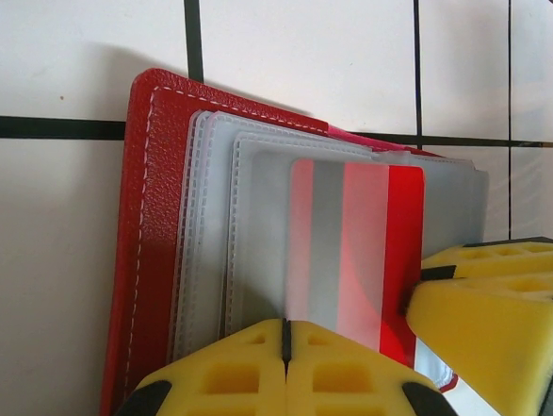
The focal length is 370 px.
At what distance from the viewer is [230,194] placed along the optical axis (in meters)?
0.085

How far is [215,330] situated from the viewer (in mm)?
86

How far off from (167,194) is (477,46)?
0.589 ft

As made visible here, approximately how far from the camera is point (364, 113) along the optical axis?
0.129 m

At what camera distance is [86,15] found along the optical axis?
0.240 feet

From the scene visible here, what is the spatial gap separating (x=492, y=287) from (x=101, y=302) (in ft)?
0.333

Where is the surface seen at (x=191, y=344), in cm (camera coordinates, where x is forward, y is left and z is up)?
(8.3, 1.9, -3.0)

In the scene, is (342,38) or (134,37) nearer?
(134,37)

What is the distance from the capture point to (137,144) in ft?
0.240

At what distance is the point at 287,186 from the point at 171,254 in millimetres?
33

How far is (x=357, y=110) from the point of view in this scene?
0.415 ft

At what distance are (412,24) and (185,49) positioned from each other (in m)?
0.102

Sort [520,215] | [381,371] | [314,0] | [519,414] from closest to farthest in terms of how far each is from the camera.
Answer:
[381,371] → [519,414] → [314,0] → [520,215]

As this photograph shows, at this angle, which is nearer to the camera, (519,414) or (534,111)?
(519,414)

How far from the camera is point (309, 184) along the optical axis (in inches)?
3.84

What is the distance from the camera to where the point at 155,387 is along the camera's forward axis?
6.2 centimetres

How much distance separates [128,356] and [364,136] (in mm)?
98

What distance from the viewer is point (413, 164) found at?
13.1cm

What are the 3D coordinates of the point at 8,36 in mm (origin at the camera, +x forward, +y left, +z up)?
(66, 47, 30)

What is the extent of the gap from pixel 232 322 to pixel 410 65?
119 mm

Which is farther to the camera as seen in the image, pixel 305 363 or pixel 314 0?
pixel 314 0

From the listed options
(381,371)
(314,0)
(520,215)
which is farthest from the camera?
(520,215)

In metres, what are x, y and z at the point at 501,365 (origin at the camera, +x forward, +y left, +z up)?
(0.094, -0.058, -0.040)
